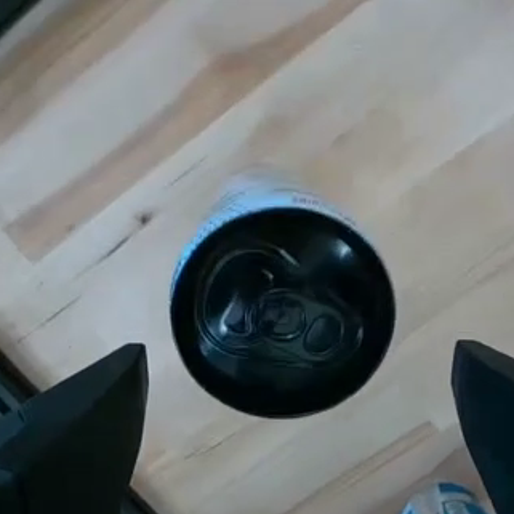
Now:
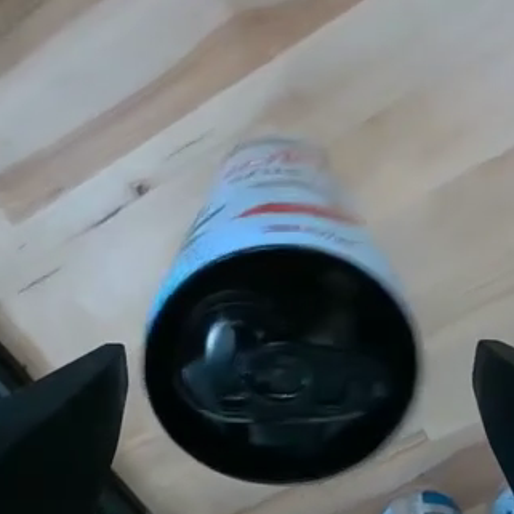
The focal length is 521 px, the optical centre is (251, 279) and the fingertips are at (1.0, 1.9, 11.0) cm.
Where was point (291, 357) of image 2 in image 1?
[290, 302]
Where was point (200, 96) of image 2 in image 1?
[189, 133]
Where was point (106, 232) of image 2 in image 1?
[116, 262]
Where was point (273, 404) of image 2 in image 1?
[277, 343]
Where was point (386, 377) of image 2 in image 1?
[368, 325]
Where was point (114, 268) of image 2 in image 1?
[125, 294]
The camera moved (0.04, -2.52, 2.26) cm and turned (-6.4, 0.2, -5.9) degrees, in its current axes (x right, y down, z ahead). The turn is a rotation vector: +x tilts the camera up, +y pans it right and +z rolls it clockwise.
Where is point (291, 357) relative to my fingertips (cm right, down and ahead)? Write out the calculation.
In image 1: (290, 302)
Lens distortion: small
Corrected for the turn = (290, 302) rotated by (6.4, -0.2, 5.9) degrees = (289, 248)
Disparity in y = 248 − 357 = -109 px
Pixels from centre = 248 − 279 = -31 px
Depth = (focal length × move down − pixels from centre × move ahead) ÷ disparity = (521 × (-2.52) − (-31) × 2.26) ÷ (-109) = (-1312.92 − (-70.06)) ÷ (-109) = -1242.86 ÷ (-109) = 11.4 cm
Right of the camera = (x − centre x) × depth ÷ focal length = (291 − 251) × 11.4 ÷ 521 = 0.9 cm
Down from the camera = (y − centre y) × depth ÷ focal length = (357 − 279) × 11.4 ÷ 521 = 1.7 cm
From the fingertips = (right, down, depth) − fingertips = (0.9, 1.7, 11.4) − (1.0, 1.9, 11.0) = (-0.1, -0.2, 0.4) cm
Between the fingers? yes
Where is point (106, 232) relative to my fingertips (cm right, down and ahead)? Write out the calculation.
In image 1: (116, 262)
Lens distortion: small
Corrected for the turn = (116, 262) rotated by (6.4, -0.2, 5.9) degrees = (118, 189)
Disparity in y = 189 − 232 = -43 px
Pixels from centre = 189 − 279 = -90 px
Depth = (focal length × move down − pixels from centre × move ahead) ÷ disparity = (521 × (-2.52) − (-90) × 2.26) ÷ (-43) = (-1312.92 − (-203.4)) ÷ (-43) = -1109.52 ÷ (-43) = 25.8 cm
Right of the camera = (x − centre x) × depth ÷ focal length = (106 − 251) × 25.8 ÷ 521 = -7.2 cm
Down from the camera = (y − centre y) × depth ÷ focal length = (232 − 279) × 25.8 ÷ 521 = -2.3 cm
From the fingertips = (right, down, depth) − fingertips = (-7.2, -2.3, 25.8) − (1.0, 1.9, 11.0) = (-8.2, -4.2, 14.8) cm
Between the fingers? no
